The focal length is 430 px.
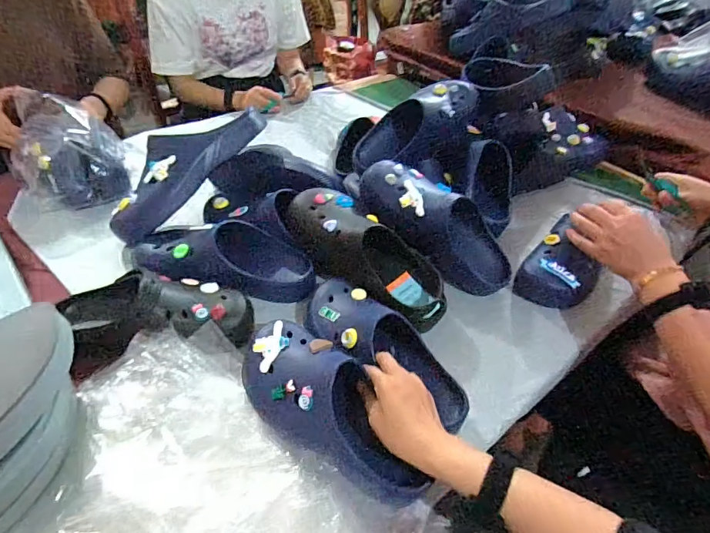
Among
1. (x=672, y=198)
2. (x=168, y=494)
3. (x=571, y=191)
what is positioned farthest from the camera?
(x=571, y=191)

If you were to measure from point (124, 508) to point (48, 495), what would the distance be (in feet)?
0.274

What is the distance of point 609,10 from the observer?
1.083m

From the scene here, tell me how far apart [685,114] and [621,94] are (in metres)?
0.143

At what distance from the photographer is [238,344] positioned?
55.6 centimetres

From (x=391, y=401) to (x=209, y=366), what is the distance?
0.773ft

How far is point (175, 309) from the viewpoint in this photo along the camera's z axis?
0.547 m

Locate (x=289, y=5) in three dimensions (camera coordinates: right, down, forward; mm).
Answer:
(-176, -698, 1154)

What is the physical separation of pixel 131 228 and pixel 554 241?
65.9 cm

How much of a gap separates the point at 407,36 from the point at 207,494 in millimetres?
1213

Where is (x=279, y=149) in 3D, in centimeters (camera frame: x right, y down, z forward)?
(-13.5, -21.0, 77.5)

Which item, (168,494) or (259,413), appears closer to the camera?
(168,494)

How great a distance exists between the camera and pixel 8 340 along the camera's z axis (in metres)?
0.451

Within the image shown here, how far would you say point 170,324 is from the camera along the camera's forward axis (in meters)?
0.538

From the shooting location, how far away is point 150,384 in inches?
19.83

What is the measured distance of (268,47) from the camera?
1183 mm

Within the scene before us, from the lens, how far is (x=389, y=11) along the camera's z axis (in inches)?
71.69

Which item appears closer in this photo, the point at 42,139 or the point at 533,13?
the point at 42,139

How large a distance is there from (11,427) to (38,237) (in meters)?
0.418

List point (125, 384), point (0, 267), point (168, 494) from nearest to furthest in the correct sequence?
point (168, 494) → point (125, 384) → point (0, 267)

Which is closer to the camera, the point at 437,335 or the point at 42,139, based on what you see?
the point at 437,335

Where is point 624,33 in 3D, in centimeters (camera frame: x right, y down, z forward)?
(67.8, -58.5, 108.2)

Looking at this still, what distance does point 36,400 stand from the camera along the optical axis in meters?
0.434
